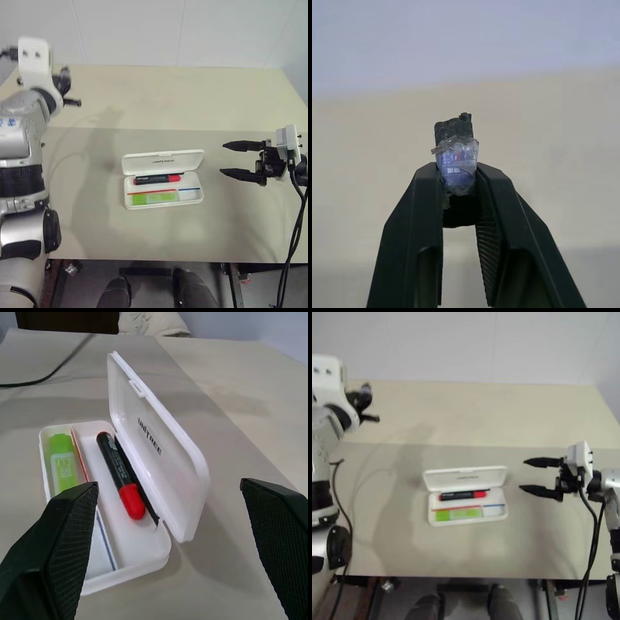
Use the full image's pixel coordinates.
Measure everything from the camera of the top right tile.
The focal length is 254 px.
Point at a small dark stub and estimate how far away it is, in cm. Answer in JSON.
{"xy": [454, 132], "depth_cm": 9.4}
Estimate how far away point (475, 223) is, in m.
0.086
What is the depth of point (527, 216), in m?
0.067
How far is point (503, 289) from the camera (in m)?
0.066
